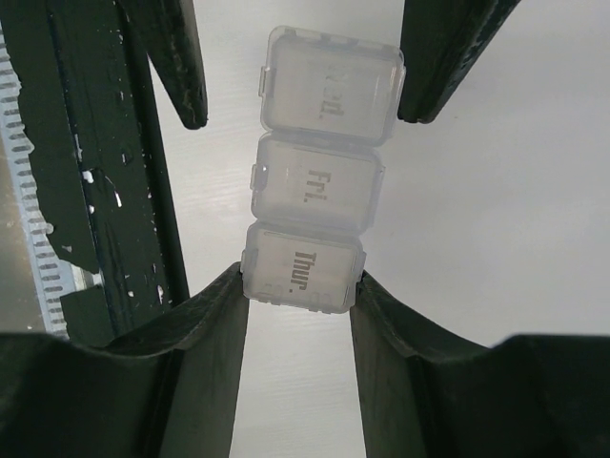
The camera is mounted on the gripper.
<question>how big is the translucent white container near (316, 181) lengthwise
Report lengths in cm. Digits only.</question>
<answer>4.2</answer>
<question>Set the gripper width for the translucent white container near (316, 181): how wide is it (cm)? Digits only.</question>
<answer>2.8</answer>
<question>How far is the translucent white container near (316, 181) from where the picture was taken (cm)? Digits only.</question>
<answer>12.1</answer>
